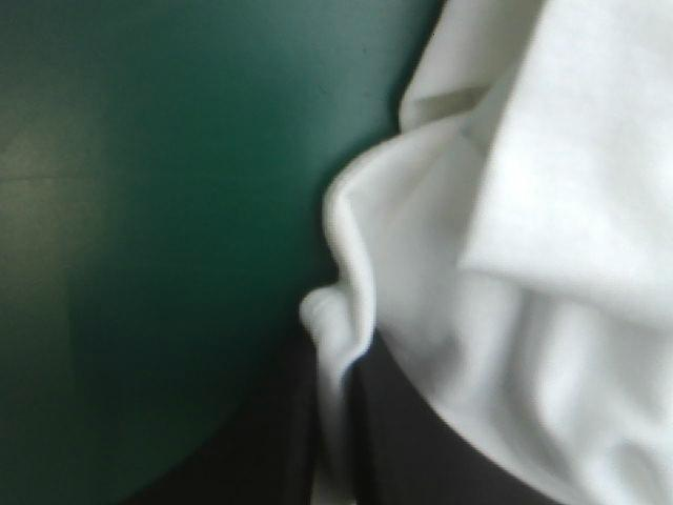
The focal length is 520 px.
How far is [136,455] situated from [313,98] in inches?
3.54

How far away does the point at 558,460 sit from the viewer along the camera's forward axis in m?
0.114

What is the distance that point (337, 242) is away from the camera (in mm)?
102

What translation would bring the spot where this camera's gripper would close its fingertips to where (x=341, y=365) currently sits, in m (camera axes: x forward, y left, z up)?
(-0.019, 0.000, 0.005)

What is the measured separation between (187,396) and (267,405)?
0.141 ft

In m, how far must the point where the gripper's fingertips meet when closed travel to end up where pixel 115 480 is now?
0.059

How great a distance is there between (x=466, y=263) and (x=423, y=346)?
2.0 centimetres

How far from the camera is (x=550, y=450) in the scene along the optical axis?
0.113 metres

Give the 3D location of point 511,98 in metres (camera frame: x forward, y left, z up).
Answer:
(0.097, -0.033, 0.024)

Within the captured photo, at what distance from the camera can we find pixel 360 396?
3.52 inches

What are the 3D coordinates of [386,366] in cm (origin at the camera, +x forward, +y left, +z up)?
(9.6, -1.0, -2.6)

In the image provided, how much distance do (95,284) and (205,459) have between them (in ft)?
0.184

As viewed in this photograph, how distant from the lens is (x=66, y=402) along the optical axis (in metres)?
0.116

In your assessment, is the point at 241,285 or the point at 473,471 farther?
the point at 241,285

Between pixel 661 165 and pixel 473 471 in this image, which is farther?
pixel 661 165

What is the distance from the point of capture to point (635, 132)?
3.87 inches

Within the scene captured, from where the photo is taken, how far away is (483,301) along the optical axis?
10.5cm

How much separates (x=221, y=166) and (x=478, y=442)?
0.082 meters

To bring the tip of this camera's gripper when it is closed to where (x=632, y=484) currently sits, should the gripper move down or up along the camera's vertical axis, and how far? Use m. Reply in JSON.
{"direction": "down", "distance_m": 0.026}

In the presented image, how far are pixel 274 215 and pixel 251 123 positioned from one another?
0.019m

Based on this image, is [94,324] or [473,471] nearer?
[473,471]

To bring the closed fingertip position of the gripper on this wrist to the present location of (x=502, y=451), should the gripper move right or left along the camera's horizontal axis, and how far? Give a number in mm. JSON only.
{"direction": "right", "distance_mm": 36}

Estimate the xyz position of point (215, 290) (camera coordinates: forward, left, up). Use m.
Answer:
(0.113, 0.025, -0.014)

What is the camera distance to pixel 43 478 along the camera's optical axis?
0.392 ft

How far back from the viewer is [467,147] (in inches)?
3.96
